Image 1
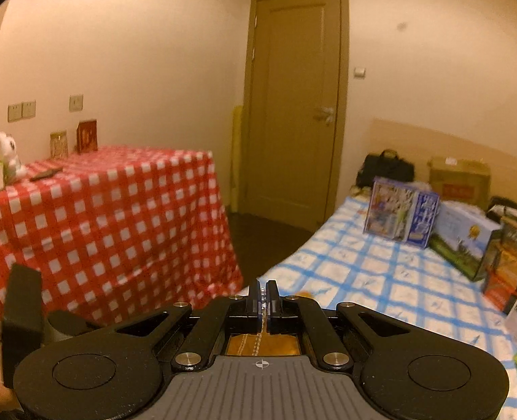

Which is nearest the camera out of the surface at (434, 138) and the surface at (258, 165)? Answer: The surface at (434, 138)
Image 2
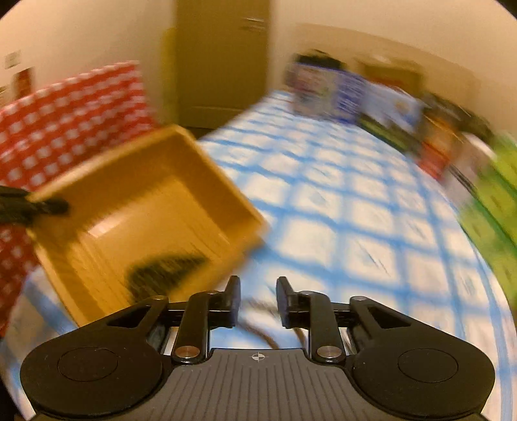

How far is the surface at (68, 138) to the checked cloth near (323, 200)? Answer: Around 0.72 m
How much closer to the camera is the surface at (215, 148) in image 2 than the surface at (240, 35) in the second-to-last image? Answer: 1.34 m
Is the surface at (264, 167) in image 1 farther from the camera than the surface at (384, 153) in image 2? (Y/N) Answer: Y
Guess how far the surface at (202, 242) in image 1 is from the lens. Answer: Around 0.89 m
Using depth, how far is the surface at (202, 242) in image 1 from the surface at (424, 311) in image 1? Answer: Around 0.75 m
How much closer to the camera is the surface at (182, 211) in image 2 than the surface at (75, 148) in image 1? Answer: 0.77 m
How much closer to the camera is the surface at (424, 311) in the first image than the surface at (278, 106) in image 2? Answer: 0.54 m
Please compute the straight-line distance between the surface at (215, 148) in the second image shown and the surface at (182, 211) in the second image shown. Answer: Around 0.33 m
